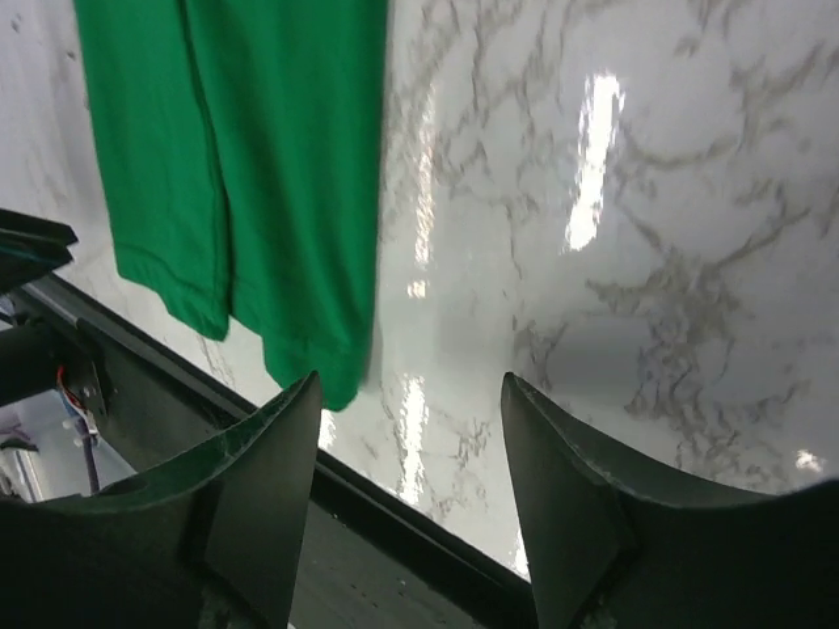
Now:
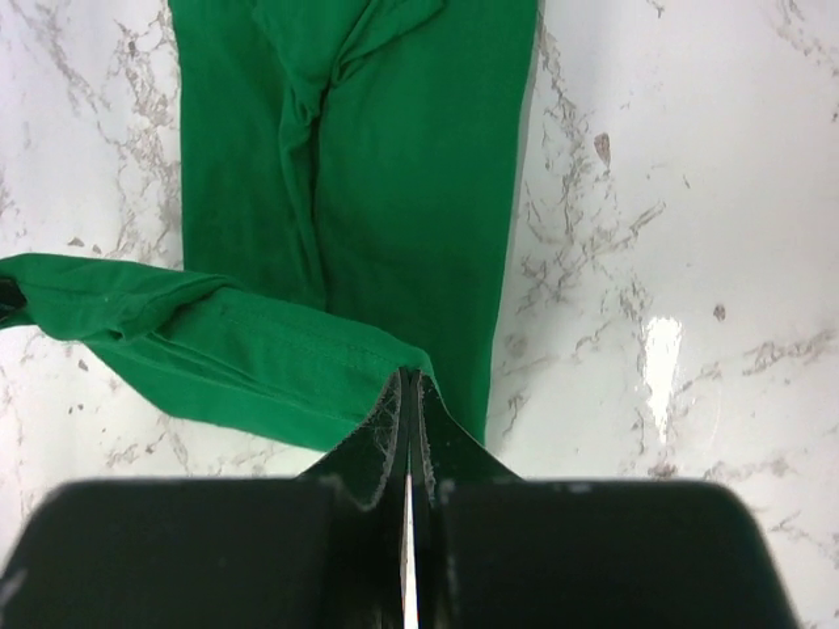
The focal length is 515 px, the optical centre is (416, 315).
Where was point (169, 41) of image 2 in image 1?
out of view
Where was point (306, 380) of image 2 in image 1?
moved
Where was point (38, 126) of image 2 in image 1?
out of view
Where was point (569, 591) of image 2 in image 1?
on the gripper
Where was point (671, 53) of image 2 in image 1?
out of view
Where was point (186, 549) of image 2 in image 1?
on the gripper
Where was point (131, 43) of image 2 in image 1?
out of view
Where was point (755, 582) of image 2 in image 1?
on the gripper
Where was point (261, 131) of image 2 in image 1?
out of view
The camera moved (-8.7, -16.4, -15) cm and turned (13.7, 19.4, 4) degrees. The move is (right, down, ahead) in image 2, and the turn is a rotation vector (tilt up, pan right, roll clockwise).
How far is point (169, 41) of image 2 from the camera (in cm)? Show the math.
Match in image 1: out of view, so can't triangulate
Depth by eye ≈ 31.8 cm
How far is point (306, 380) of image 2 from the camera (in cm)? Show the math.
Match in image 1: it moved, so can't triangulate
Depth by eye ≈ 18.3 cm
